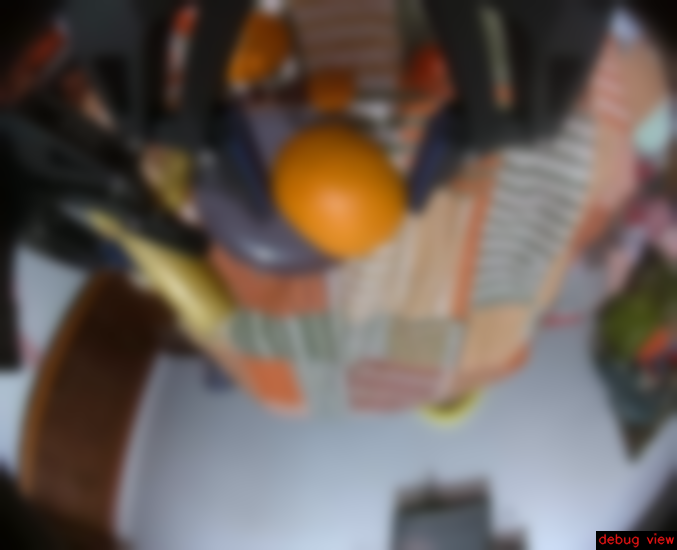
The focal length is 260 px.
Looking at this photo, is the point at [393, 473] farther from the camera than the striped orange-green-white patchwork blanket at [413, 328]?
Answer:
yes
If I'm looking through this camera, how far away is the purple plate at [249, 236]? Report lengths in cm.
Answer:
27 cm
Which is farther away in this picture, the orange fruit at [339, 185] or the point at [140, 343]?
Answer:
the point at [140, 343]
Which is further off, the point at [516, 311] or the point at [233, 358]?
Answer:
the point at [233, 358]
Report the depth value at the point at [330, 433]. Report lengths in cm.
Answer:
109 cm
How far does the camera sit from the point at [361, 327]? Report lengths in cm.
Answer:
36 cm
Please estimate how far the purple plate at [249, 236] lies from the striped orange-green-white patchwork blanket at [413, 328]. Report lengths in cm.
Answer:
25 cm
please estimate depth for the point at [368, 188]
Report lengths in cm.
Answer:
9 cm
